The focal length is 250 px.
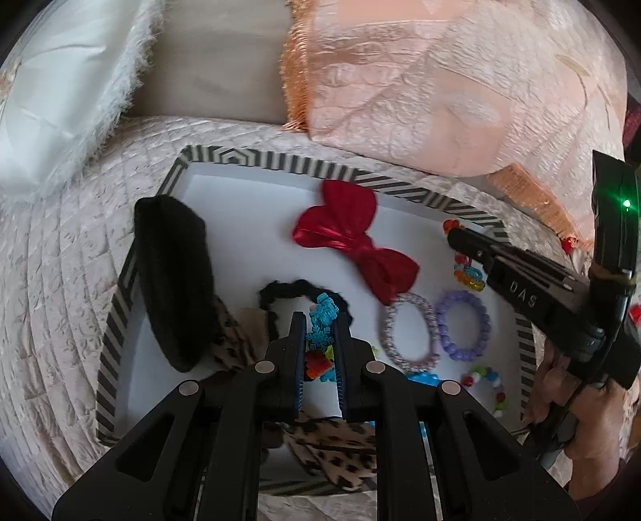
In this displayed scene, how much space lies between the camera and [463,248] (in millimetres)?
169

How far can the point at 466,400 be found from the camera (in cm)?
5.5

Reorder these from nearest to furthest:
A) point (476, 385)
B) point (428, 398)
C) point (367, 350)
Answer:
1. point (428, 398)
2. point (367, 350)
3. point (476, 385)

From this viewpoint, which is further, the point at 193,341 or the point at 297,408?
the point at 193,341

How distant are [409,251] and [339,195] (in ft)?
0.264

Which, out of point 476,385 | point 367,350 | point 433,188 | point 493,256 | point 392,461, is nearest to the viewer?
point 392,461

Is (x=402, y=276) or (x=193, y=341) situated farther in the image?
(x=402, y=276)

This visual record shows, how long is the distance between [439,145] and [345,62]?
147 millimetres

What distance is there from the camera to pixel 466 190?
0.299m

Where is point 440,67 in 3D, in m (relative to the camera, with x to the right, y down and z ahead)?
(0.136, -0.214, 0.182)

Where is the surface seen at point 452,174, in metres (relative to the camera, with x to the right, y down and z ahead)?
(0.177, -0.116, 0.275)

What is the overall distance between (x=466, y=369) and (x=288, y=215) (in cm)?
20.0

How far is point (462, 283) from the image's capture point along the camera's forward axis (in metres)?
0.207

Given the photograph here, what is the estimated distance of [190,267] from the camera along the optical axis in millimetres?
119

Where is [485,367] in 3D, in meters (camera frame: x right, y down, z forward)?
(0.152, 0.095, 0.171)

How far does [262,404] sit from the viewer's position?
0.210ft

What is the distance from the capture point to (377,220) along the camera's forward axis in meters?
0.217

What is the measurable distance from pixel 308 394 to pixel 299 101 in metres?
0.283

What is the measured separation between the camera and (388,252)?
185mm

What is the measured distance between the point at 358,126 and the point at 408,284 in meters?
0.189

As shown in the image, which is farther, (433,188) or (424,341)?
(433,188)

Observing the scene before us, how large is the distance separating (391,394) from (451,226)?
17.0 centimetres

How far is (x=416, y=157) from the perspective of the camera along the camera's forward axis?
0.264 m
